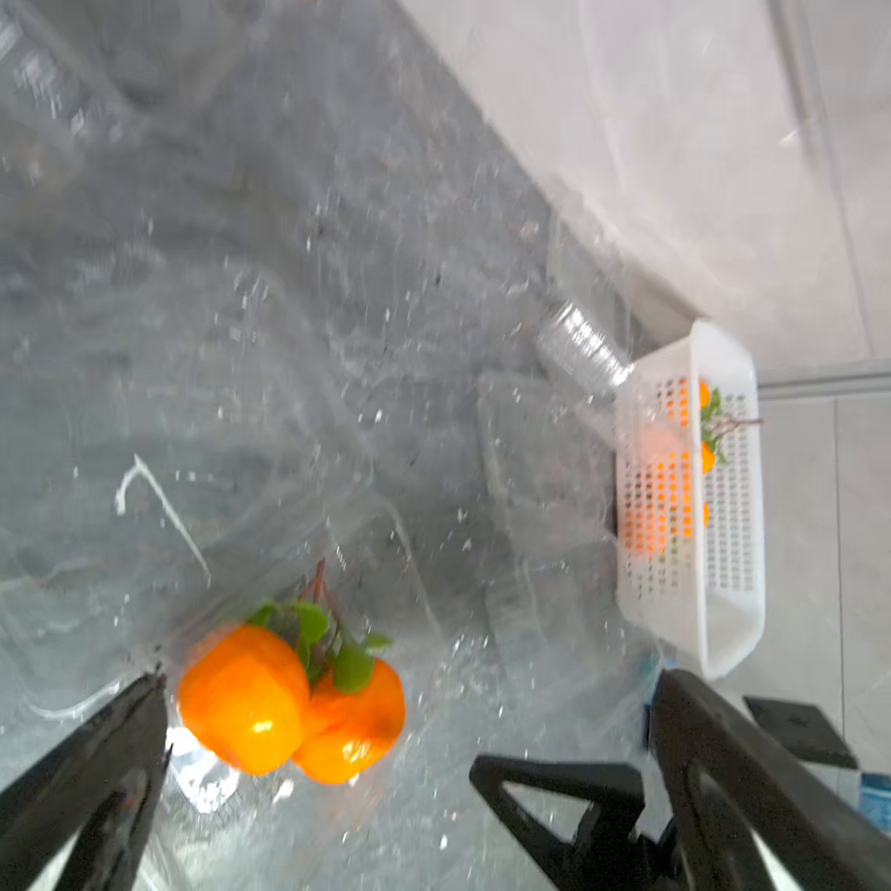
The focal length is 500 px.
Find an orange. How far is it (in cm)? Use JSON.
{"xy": [241, 694], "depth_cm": 20.3}
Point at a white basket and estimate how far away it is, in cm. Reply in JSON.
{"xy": [692, 570], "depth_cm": 50.1}
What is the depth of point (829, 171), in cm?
45.3
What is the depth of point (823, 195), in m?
0.477
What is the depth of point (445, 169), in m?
0.414
